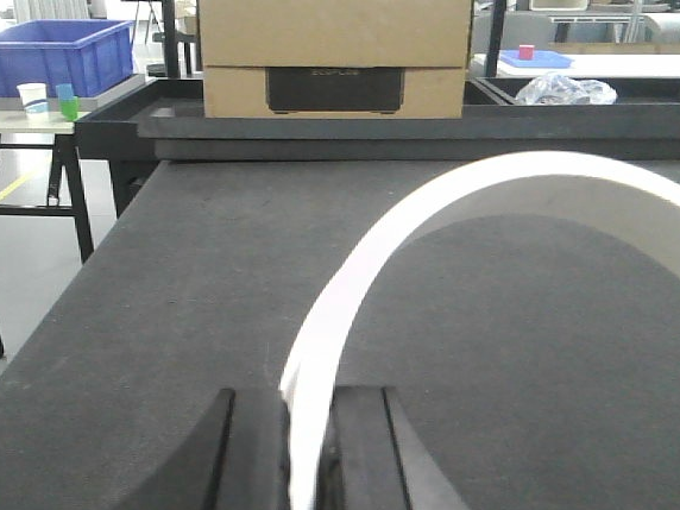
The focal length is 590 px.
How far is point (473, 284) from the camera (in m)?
0.657
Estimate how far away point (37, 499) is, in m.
0.397
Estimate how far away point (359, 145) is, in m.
1.057
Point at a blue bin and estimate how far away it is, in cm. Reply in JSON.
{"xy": [50, 54], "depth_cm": 157.5}
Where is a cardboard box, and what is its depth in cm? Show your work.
Position in the image: (334, 54)
Edge pixels: (203, 59), (467, 59)
Size in pixels = 467 - 203 = 264 px
Physical size ~ 44.4 cm
Distance = focal length * physical size / size in pixels = 590 * 44.4 / 264 = 99.2 cm
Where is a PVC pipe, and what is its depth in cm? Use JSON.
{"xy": [430, 209], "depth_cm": 13.7}
